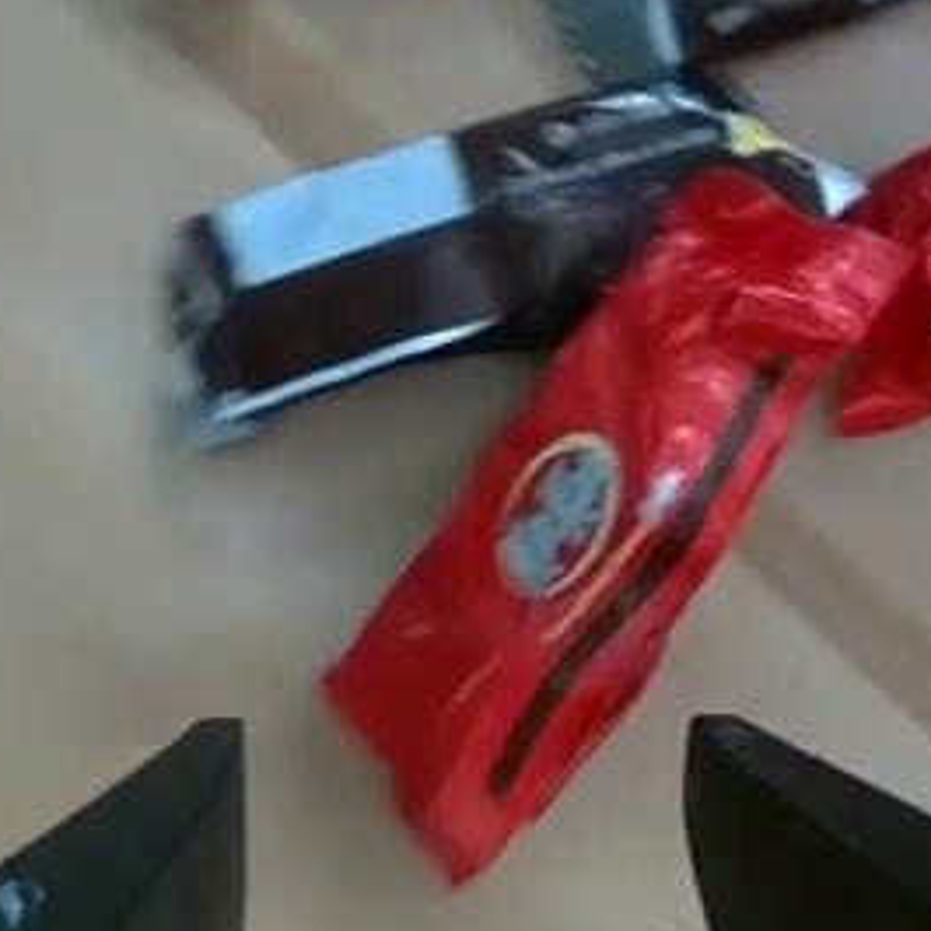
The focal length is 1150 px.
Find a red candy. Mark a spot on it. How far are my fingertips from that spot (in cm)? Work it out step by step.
Where the fingertips would meet: at (500, 780), depth ≈ 10.9 cm
Red candy: at (491, 673), depth ≈ 13.5 cm
Forward = object depth − fingertip depth = 13.5 − 10.9 = 2.6 cm
Right of the fingertips ≈ 0.2 cm
Down from the fingertips ≈ -0.8 cm
Total distance = √(forward² + right² + down²) = √(2.6² + 0.2² + (-0.8)²) = 2.7 cm
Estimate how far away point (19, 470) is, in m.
0.152
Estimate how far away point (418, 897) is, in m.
0.152
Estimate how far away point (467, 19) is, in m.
0.152
